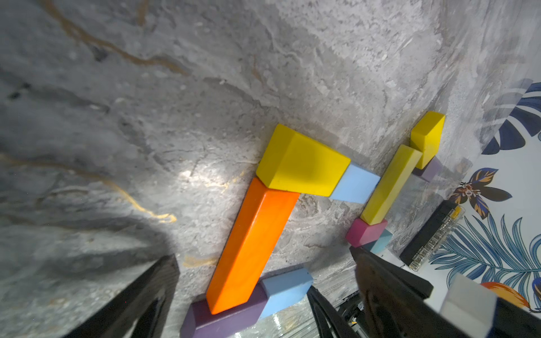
What's the left/right, up/down, in/out move that gets the jaws onto the long yellow block at (404, 160), in cm? Round it. Don't use digits. Answer: fourteen centimetres to the right, zero centimetres up, eleven centimetres forward
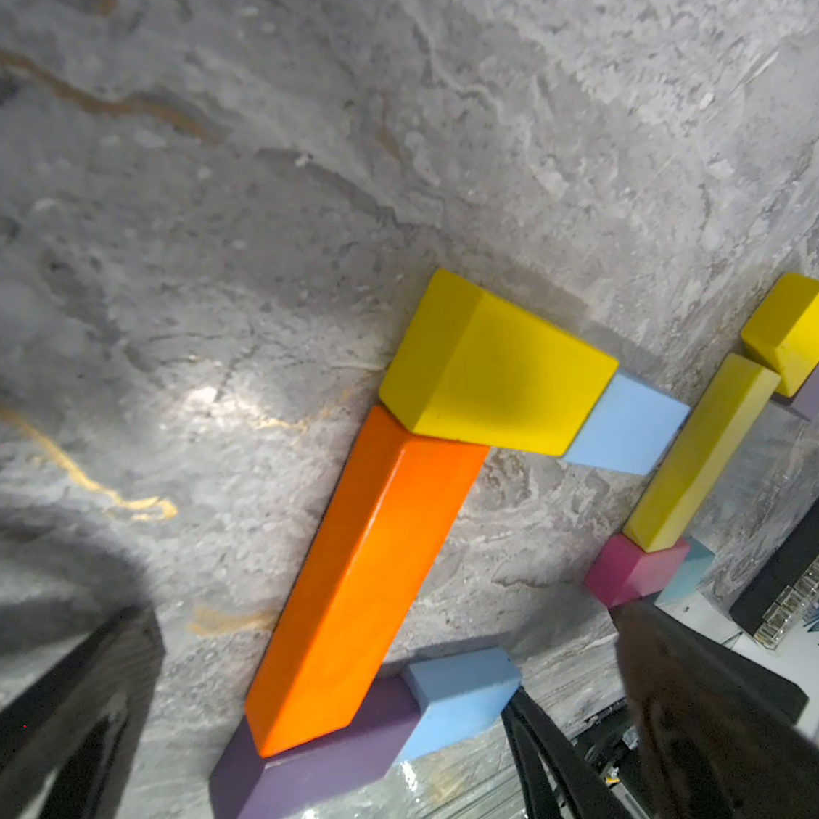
What's the left/right, up/down, in/out move that gets the jaws onto the light blue block at (632, 424), in cm? Round it. Don't use digits. Answer: seven centimetres to the right, zero centimetres up, six centimetres forward
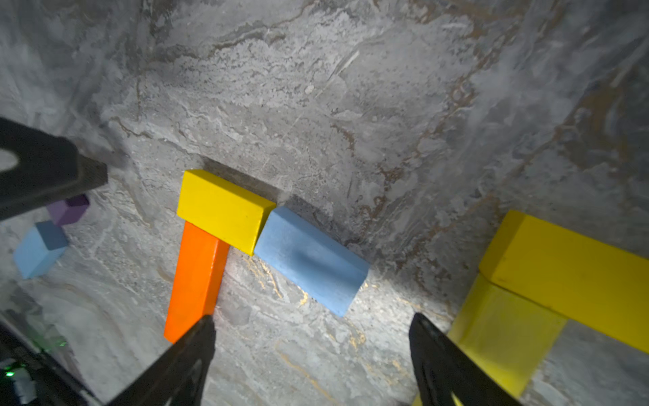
What's the left/right, up/down, in/out move that gets the jaws onto the yellow rectangular block at (226, 210), in cm? Round it. Don't use digits. Answer: five centimetres to the left, two centimetres up, five centimetres forward
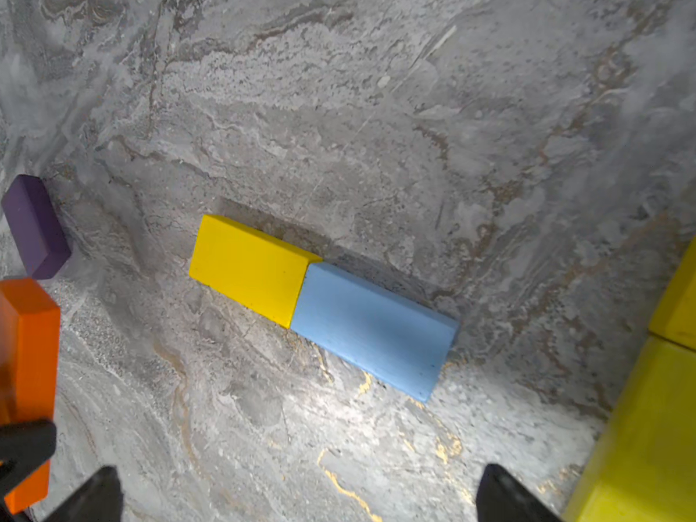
What's the left/right, up/down, in/out move that gets the jaws onto the purple block at (27, 207), in cm? Round it. Don't use digits. Answer: eighteen centimetres to the left, one centimetre up, eighteen centimetres forward
